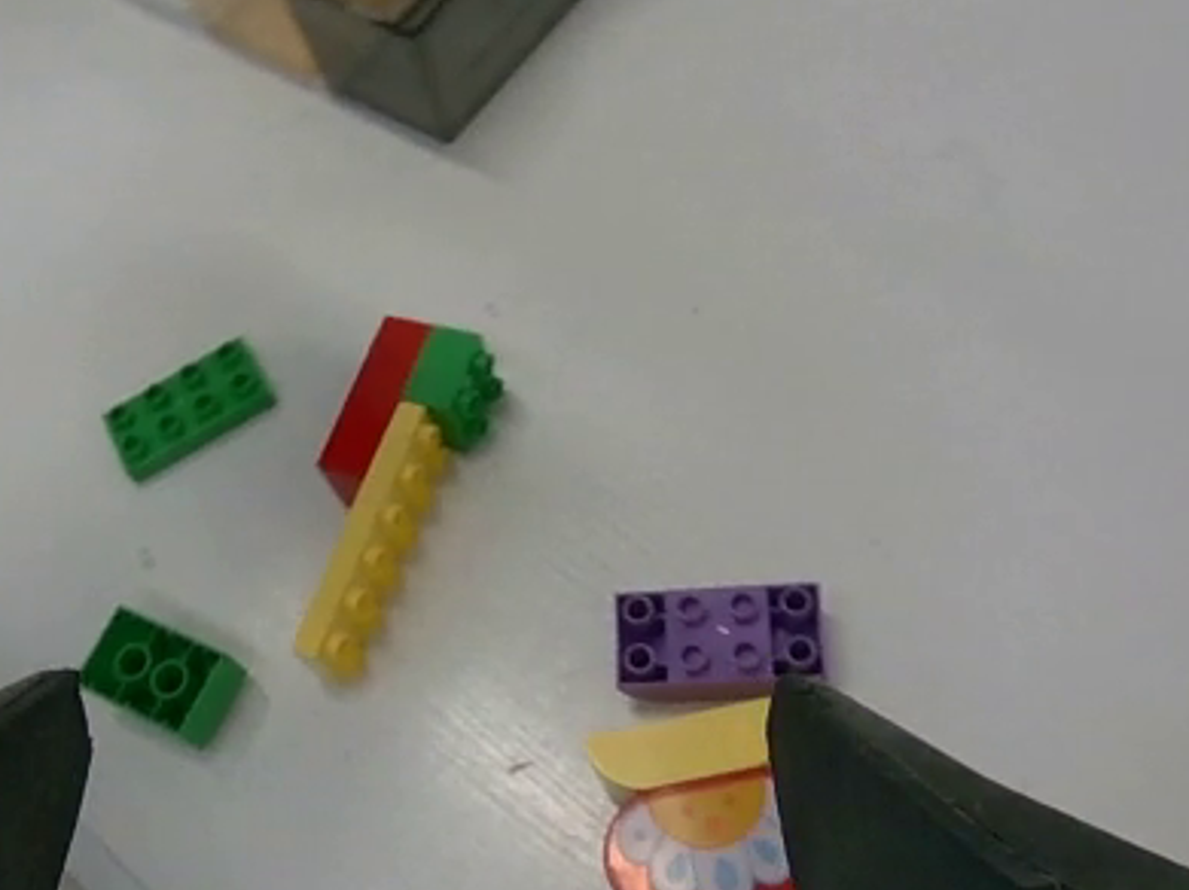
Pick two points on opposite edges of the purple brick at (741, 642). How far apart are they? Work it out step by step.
True span ≈ 5.9 cm
Edges: (620, 648), (818, 639)
Span in the image = √((818 - 620)² + (648 - 639)²) = 198 px
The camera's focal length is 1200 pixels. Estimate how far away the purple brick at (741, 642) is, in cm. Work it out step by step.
Distance = focal length × true span / span in the image = 1200 × 5.9 / 198 = 35.8 cm
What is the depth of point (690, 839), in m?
0.33
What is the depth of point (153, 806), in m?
0.41
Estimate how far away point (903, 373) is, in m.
0.41
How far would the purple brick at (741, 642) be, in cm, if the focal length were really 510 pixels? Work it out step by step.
Distance = focal length × true span / span in the image = 510 × 5.9 / 198 = 15.2 cm
